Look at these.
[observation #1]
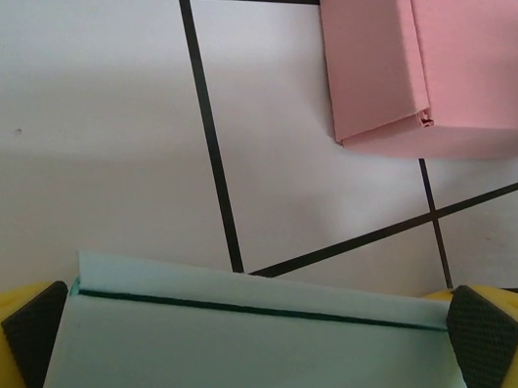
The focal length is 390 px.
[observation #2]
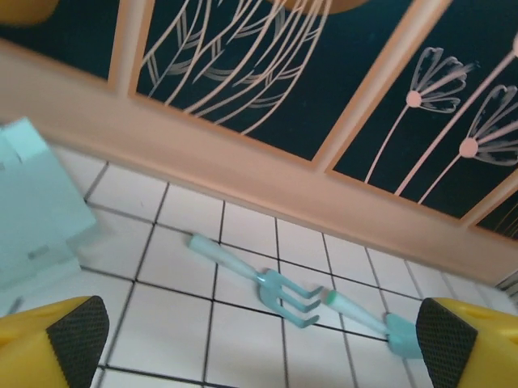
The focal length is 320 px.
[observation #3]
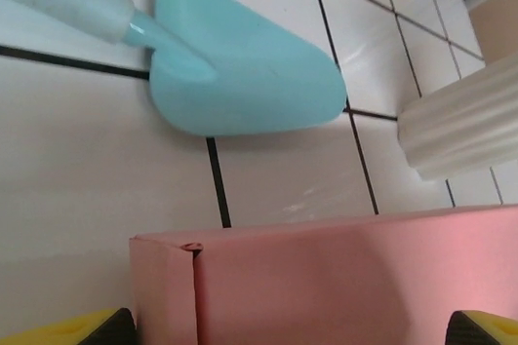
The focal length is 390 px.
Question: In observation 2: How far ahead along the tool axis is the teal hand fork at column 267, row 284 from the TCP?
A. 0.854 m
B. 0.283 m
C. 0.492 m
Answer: B

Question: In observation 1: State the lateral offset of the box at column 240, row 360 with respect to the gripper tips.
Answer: 0.005 m left

